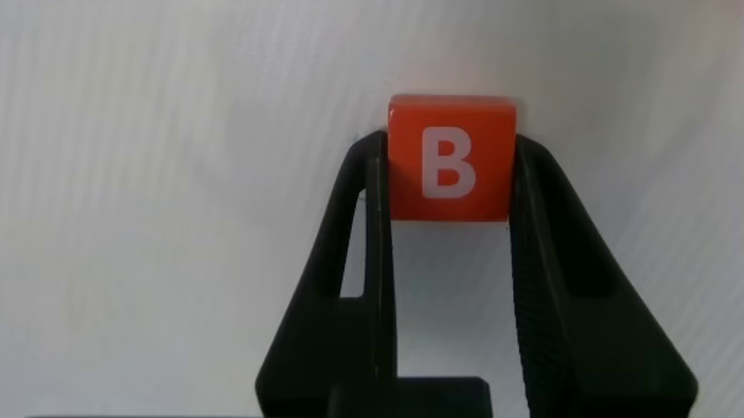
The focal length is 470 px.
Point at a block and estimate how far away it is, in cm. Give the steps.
Position in the image: (450, 131)
Opposite edges: (390, 157), (512, 157)
Apparent size = 512 − 390 = 122 px
Real size ≈ 2.9 cm
Distance = focal length × real size ÷ apparent size = 470 × 2.9 ÷ 122 = 11.2 cm
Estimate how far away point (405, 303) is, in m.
0.139
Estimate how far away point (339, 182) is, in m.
0.106
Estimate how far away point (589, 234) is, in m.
0.090
